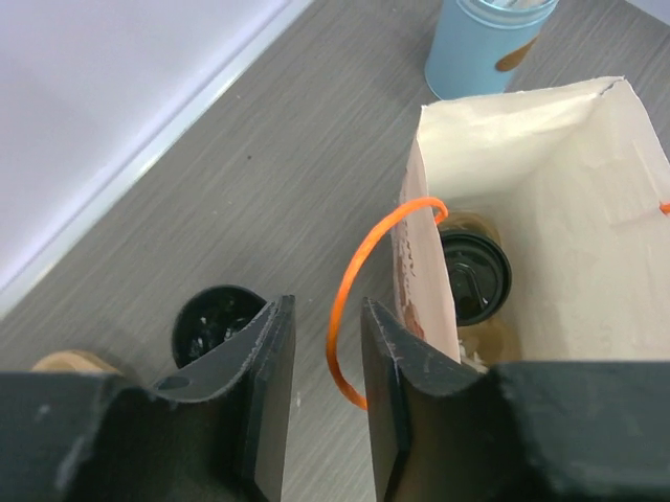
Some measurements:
Give me the depth of the point at x=456, y=370. Round it.
8 cm.
Checking: how far is the point at x=97, y=129 from my camera right now? Round it.
47 cm.
The point at x=508, y=226 — depth? Round it.
40 cm.
What's the depth of the point at x=249, y=199 in this frame? Round it.
50 cm.
Guess how far the point at x=241, y=137 is from the lens. Round it.
52 cm.
Along the viewing direction, how far away is the point at x=258, y=161? Round it.
51 cm.
